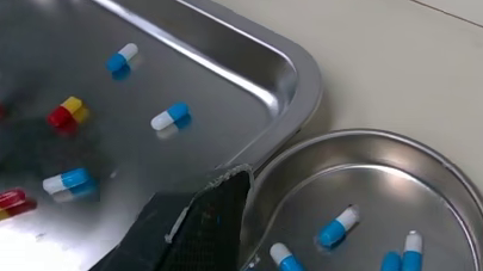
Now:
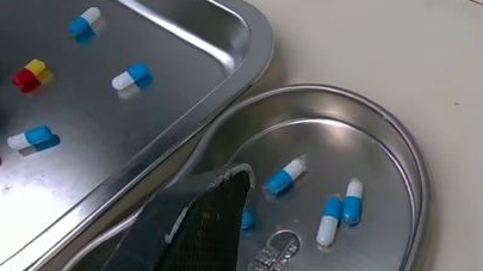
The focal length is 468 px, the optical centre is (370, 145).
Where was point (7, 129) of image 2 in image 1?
[42, 170]
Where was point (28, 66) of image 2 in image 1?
[64, 104]
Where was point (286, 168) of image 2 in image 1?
[339, 219]
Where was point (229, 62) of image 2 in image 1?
[274, 104]
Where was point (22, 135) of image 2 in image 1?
[57, 177]
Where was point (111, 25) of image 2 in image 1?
[149, 62]
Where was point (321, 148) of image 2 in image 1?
[374, 196]
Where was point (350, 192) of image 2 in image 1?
[408, 246]
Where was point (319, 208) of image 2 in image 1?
[376, 263]
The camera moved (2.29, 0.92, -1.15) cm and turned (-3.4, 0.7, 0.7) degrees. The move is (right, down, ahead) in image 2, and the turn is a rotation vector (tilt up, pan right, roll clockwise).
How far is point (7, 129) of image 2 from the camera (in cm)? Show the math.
Match in image 1: (42, 170)
Lens distortion: too large to triangulate
Depth ≈ 24.0 cm
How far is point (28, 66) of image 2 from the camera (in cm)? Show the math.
Match in image 1: (64, 104)
Lens distortion: too large to triangulate
Depth ≈ 26.1 cm
